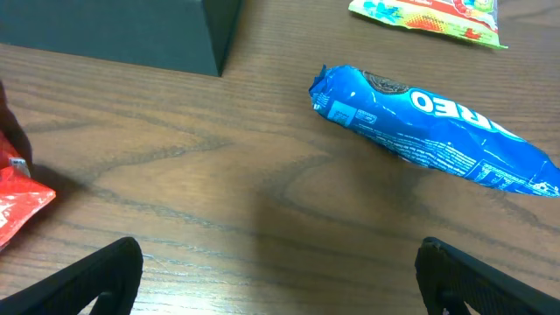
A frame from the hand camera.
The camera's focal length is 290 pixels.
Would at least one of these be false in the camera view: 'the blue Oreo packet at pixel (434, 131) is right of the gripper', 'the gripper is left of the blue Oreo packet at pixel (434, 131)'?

No.

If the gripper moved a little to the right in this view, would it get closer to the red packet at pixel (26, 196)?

No.

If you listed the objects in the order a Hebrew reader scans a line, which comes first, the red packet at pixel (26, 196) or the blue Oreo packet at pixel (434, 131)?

The blue Oreo packet.

